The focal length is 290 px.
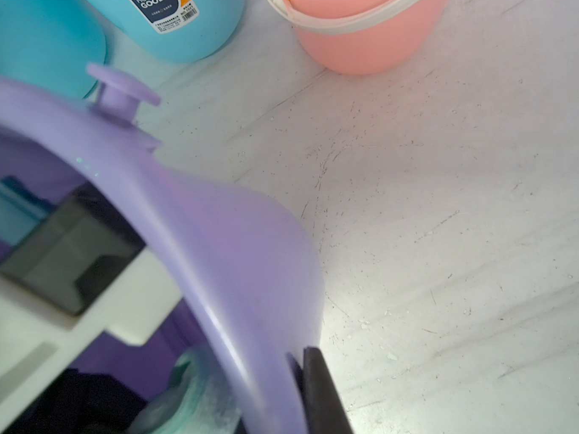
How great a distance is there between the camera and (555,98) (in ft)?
0.952

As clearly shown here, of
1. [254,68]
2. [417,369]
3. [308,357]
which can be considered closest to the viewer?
[308,357]

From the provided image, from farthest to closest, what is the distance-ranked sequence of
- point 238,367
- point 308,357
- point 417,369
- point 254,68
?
1. point 254,68
2. point 417,369
3. point 308,357
4. point 238,367

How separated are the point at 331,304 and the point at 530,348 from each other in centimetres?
18.5

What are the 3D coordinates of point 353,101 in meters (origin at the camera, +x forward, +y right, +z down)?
(0.336, 0.077, -0.130)

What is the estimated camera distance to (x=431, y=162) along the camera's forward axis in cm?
30.8

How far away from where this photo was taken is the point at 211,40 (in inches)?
14.47

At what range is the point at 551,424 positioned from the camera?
25.9cm

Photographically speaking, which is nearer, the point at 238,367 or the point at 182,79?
the point at 238,367

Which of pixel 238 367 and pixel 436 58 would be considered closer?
pixel 238 367

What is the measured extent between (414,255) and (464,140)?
0.420 feet

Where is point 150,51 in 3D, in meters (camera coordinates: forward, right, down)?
(0.369, -0.184, -0.204)

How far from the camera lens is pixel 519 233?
282mm

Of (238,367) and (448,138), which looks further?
(448,138)

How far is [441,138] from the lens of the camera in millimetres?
309

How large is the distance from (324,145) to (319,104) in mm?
50

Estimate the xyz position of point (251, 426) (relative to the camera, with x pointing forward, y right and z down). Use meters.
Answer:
(0.065, -0.008, 0.043)

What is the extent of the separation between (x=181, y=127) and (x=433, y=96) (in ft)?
1.033

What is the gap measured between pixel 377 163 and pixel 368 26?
0.131 metres

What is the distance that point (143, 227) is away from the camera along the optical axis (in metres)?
0.062

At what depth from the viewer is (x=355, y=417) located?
0.291 metres

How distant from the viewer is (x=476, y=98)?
1.006 ft

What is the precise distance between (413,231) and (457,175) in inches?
2.87
